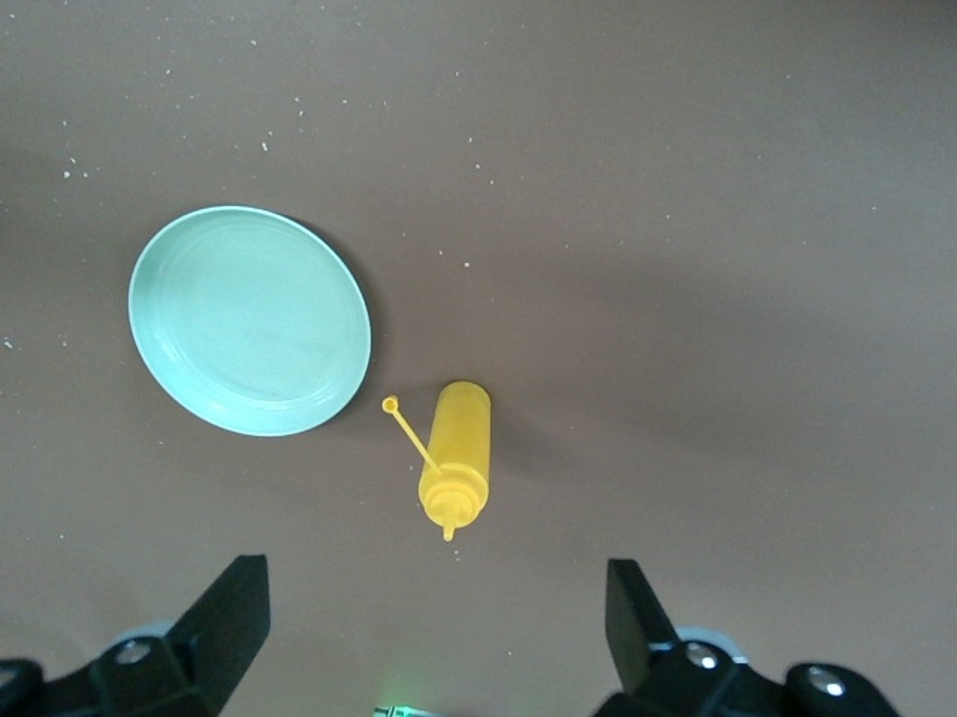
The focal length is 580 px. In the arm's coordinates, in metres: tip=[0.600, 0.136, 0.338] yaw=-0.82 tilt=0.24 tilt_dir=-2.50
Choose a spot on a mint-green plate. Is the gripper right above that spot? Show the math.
Mint-green plate: at (250, 314)
Spot straight below the gripper: (475, 289)
Offset right in the image ≈ -0.192 m
Offset up in the image ≈ -0.021 m
Image right, in the arm's axes = (cos(yaw), sin(yaw)) = (cos(-0.82), sin(-0.82)) = (0.682, -0.731)
Image up, in the arm's axes = (-sin(yaw), cos(yaw)) = (0.731, 0.682)
Move = offset right · image right + offset up · image up = -0.192 · (0.682, -0.731) + (-0.021) · (0.731, 0.682) = (-0.146, 0.126) m
Goal = tip + move = (0.600, 0.136) + (-0.146, 0.126) = (0.454, 0.262) m
Distance to move = √((-0.146)² + 0.126²) = 0.193 m
Lined up (within 0.02 m)? 0.193 ≥ 0.02, so no
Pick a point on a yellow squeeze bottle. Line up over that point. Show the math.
Yellow squeeze bottle: at (453, 484)
Spot straight below the gripper: (475, 289)
Offset right in the image ≈ -0.011 m
Offset up in the image ≈ -0.094 m
Image right, in the arm's axes = (cos(yaw), sin(yaw)) = (cos(-0.82), sin(-0.82)) = (0.682, -0.731)
Image up, in the arm's axes = (-sin(yaw), cos(yaw)) = (0.731, 0.682)
Move = offset right · image right + offset up · image up = -0.011 · (0.682, -0.731) + (-0.094) · (0.731, 0.682) = (-0.076, -0.056) m
Goal = tip + move = (0.600, 0.136) + (-0.076, -0.056) = (0.524, 0.080) m
Distance to move = √((-0.076)² + (-0.056)²) = 0.094 m
Already lined up (within 0.02 m)? 0.094 ≥ 0.02, so no
